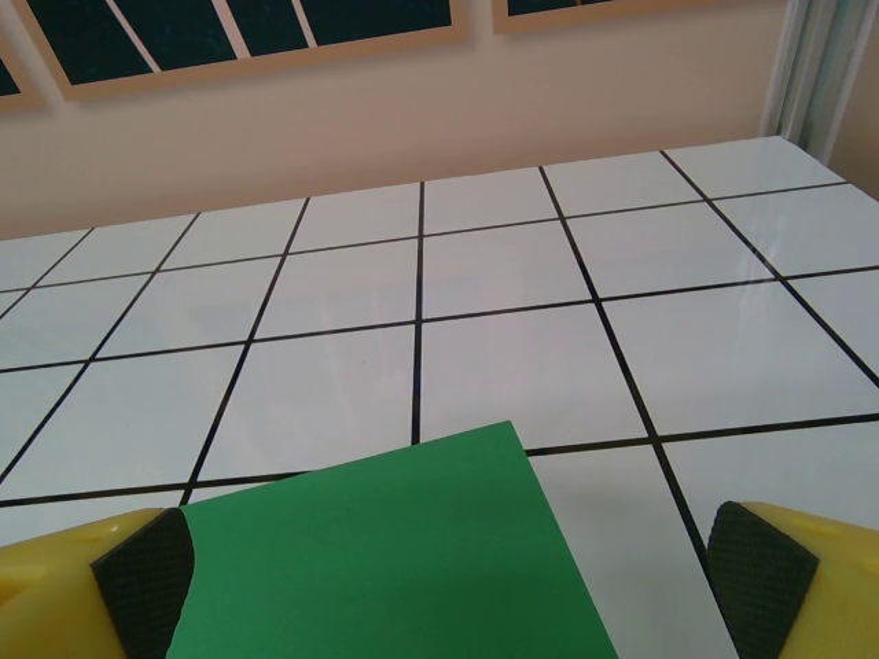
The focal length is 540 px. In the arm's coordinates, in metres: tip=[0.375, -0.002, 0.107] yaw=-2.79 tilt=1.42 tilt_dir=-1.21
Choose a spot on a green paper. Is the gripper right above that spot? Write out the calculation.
Green paper: at (426, 549)
Going straight down, the gripper lands: below the picture
Gap right in the picture ≈ -0.020 m
Gap up in the picture ≈ 0.061 m
Picture right, in the arm's axes = (cos(yaw), sin(yaw)) = (cos(-2.79), sin(-2.79)) = (-0.939, -0.344)
Picture up, in the arm's axes = (-sin(yaw), cos(yaw)) = (0.344, -0.939)
Move = gap right × picture right + gap up × picture up = -0.020 × (-0.939, -0.344) + 0.061 × (0.344, -0.939) = (0.040, -0.050) m
New position = tip + move = (0.375, -0.002) + (0.040, -0.050) = (0.415, -0.052) m
Distance to move = √(0.040² + (-0.050)²) = 0.064 m
Lined up (within 0.02 m)? 0.064 ≥ 0.02, so no
